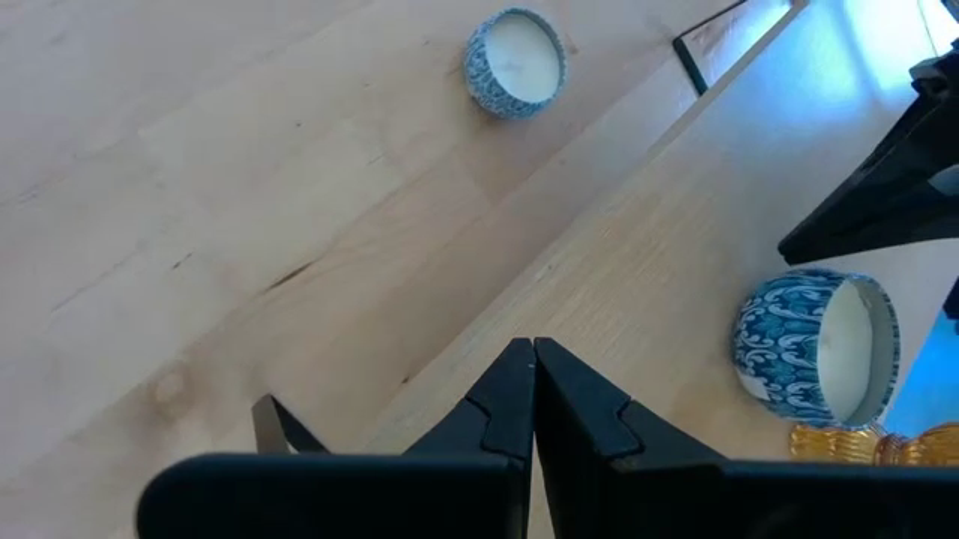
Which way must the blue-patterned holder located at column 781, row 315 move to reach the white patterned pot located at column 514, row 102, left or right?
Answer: Left.
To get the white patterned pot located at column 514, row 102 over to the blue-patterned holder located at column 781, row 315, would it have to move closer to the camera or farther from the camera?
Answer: Closer.
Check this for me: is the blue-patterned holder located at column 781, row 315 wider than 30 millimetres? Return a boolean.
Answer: True
